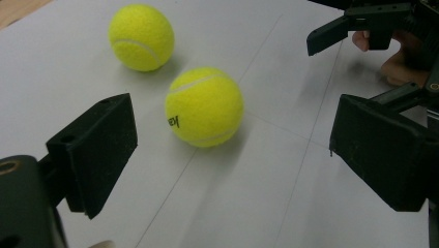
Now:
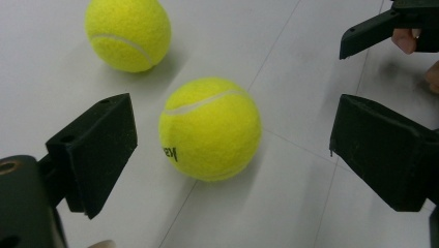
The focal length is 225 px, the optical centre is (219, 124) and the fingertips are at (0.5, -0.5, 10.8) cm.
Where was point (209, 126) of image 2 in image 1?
[202, 97]
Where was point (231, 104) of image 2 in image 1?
[218, 83]
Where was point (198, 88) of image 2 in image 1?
[194, 72]
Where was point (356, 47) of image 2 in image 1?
[320, 45]
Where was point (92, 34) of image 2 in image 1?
[114, 40]
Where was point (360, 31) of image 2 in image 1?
[321, 32]
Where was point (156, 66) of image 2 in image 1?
[163, 66]
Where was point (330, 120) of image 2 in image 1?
[305, 107]
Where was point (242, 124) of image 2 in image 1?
[227, 97]
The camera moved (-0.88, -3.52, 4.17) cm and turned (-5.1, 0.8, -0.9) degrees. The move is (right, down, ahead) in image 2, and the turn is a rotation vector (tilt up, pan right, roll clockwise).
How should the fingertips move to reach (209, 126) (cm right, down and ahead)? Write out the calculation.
Match in image 1: (202, 97)
Lens distortion: small
Corrected for the turn = (202, 97) rotated by (5.1, -0.8, 0.9) degrees = (199, 76)
Disparity in y = 76 - 126 = -50 px
Pixels from centre = 76 - 124 = -48 px
Depth = (focal length * move down - pixels from centre * move ahead) / disparity = (225 * (-3.52) - (-48) * 4.17) / (-50) = (-792 - (-200.16)) / (-50) = -591.84 / (-50) = 11.8 cm
Right of the camera = (x - centre x) * depth / focal length = (209 - 219) * 11.8 / 225 = -0.5 cm
Down from the camera = (y - centre y) * depth / focal length = (126 - 124) * 11.8 / 225 = 0.1 cm
From the fingertips = (right, down, depth) - fingertips = (-0.5, 0.1, 11.8) - (0.5, -0.5, 10.8) = (-1.0, 0.6, 1.0) cm
Would closing now pinch that exact spot? maybe
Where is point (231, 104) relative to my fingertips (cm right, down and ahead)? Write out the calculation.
Match in image 1: (218, 83)
Lens distortion: small
Corrected for the turn = (218, 83) rotated by (5.1, -0.8, 0.9) degrees = (216, 62)
Disparity in y = 62 - 104 = -42 px
Pixels from centre = 62 - 124 = -62 px
Depth = (focal length * move down - pixels from centre * move ahead) / disparity = (225 * (-3.52) - (-62) * 4.17) / (-42) = (-792 - (-258.54)) / (-42) = -533.46 / (-42) = 12.7 cm
Right of the camera = (x - centre x) * depth / focal length = (231 - 219) * 12.7 / 225 = 0.7 cm
Down from the camera = (y - centre y) * depth / focal length = (104 - 124) * 12.7 / 225 = -1.1 cm
From the fingertips = (right, down, depth) - fingertips = (0.7, -1.1, 12.7) - (0.5, -0.5, 10.8) = (0.2, -0.6, 1.9) cm
Would closing now pinch that exact spot? no
